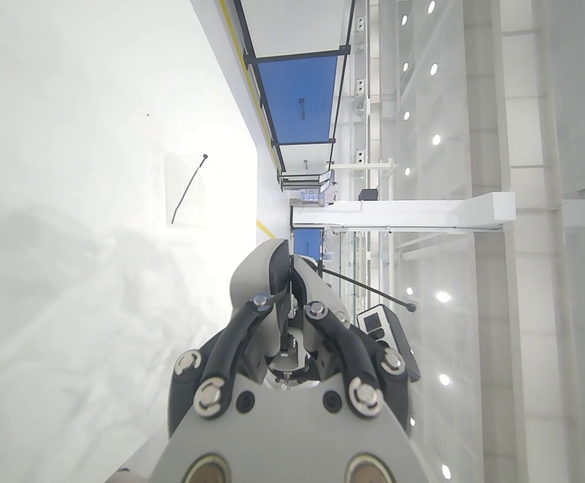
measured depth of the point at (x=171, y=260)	268 mm
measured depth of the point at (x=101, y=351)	178 mm
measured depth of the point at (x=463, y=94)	3213 mm
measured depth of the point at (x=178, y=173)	279 mm
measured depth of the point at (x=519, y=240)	2367 mm
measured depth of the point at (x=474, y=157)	3108 mm
